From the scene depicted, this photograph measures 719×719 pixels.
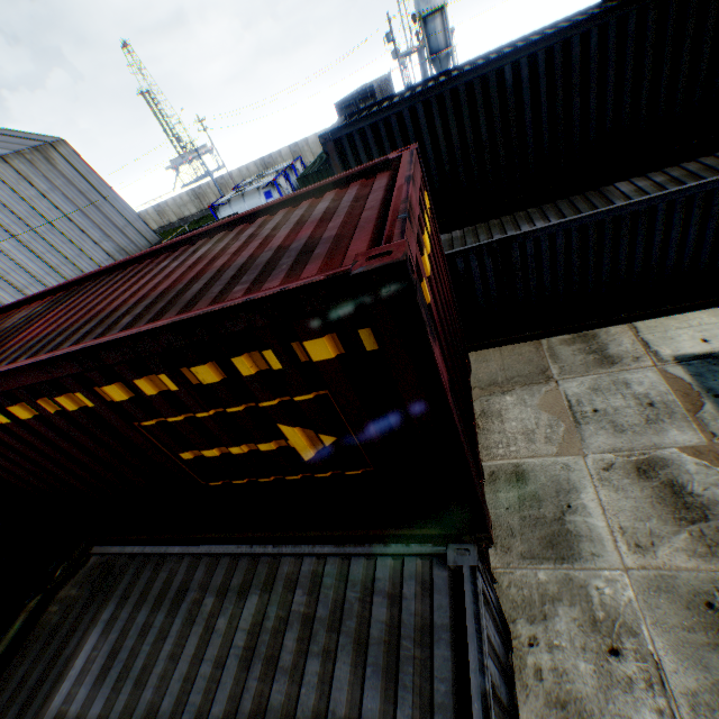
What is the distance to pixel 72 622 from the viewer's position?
4.58 m

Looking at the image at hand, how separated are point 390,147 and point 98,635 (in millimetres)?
9901

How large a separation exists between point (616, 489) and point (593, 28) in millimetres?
8276

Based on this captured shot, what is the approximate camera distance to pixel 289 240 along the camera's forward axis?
310 centimetres

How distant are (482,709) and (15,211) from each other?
114 feet

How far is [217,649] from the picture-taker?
3701 millimetres

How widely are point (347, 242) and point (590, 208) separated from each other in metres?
7.58

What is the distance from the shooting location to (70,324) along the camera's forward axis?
3.66 m

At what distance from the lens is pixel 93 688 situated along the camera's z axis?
389 centimetres

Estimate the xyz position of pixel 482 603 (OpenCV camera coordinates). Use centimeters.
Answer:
(110, 218, 320)

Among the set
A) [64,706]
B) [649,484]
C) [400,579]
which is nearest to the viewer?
[400,579]

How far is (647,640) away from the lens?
4.67m

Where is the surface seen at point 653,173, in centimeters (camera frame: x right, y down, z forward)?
(636, -403, 779)

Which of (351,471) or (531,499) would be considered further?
(531,499)

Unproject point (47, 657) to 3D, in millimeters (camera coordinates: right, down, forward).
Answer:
(-3760, 3597, 4336)

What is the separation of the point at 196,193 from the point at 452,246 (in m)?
50.0

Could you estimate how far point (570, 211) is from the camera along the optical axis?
785cm

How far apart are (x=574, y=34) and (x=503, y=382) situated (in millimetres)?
6916

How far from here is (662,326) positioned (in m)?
8.28

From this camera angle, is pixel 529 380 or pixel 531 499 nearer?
pixel 531 499

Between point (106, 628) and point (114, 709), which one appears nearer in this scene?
point (114, 709)

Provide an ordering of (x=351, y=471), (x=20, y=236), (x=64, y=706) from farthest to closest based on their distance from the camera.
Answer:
(x=20, y=236)
(x=64, y=706)
(x=351, y=471)

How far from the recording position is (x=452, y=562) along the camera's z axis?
3.42 meters
